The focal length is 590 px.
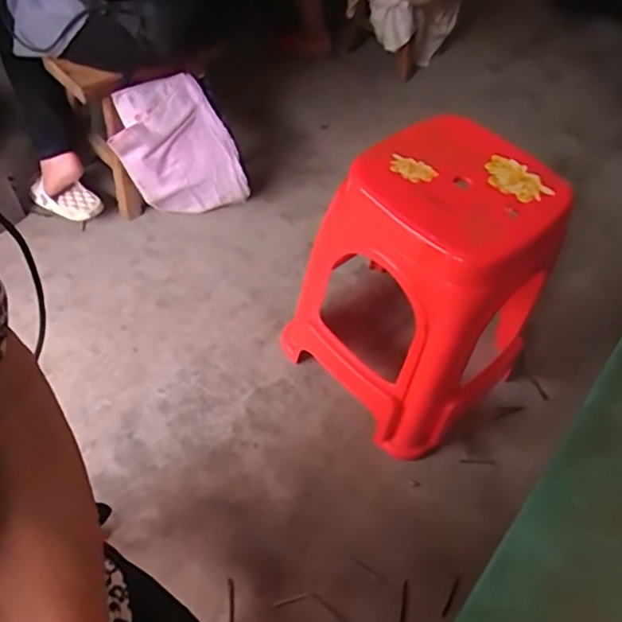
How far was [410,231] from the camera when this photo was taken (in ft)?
2.69

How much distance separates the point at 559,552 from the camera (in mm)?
446

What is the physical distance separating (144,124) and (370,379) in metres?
0.73

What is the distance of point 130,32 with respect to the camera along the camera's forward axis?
42.46 inches

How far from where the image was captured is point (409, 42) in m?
1.74

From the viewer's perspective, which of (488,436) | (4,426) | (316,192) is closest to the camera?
(4,426)

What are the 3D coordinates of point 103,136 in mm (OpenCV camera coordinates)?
(-481, -404, 1359)

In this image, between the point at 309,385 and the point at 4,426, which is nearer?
the point at 4,426

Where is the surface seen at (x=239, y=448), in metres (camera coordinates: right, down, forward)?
(-0.132, 0.254, 1.086)

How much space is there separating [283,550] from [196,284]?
60.7cm

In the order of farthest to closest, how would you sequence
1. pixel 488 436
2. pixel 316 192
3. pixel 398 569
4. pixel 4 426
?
pixel 316 192 > pixel 488 436 > pixel 398 569 > pixel 4 426

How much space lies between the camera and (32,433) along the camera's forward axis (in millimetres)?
311

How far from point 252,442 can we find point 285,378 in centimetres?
15.0

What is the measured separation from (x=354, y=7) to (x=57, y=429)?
1839 mm

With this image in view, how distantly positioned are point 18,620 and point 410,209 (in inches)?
32.29

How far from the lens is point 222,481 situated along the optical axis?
1.04m

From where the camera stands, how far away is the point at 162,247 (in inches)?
54.72

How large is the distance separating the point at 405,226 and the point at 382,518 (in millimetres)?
521

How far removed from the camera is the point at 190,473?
1058mm

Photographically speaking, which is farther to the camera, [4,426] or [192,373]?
[192,373]

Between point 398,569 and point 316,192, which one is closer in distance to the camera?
point 398,569

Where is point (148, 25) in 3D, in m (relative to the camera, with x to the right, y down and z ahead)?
(-0.293, -0.513, 1.057)

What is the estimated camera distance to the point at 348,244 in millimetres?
915
